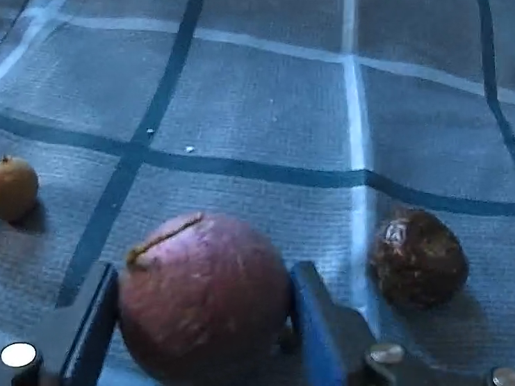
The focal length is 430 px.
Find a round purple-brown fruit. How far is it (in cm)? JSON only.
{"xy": [203, 288], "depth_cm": 9.5}
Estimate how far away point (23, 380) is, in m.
0.069
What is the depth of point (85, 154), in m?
0.195
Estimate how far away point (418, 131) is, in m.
0.205
